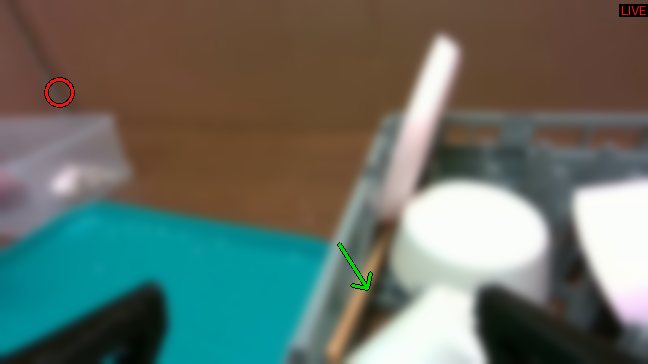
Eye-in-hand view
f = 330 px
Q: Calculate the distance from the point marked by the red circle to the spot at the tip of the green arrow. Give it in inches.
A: approx. 41 inches
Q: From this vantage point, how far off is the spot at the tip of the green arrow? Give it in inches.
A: approx. 9 inches
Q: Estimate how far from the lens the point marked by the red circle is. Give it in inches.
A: approx. 35 inches
